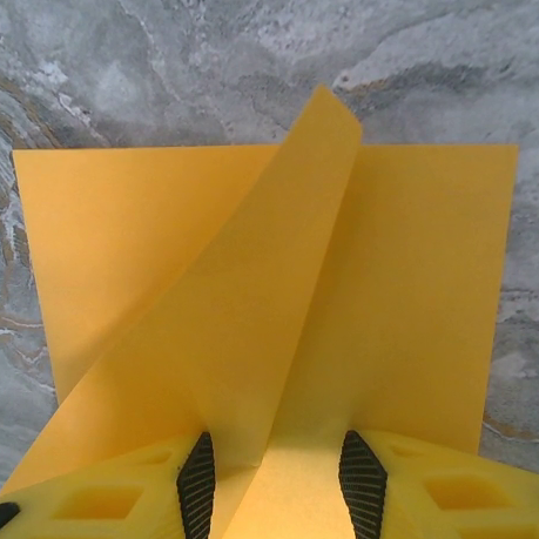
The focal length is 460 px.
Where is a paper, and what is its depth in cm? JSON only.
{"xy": [277, 297], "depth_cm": 8.5}
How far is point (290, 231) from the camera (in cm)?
8.1
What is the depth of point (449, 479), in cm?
7.1
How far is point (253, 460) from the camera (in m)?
0.097
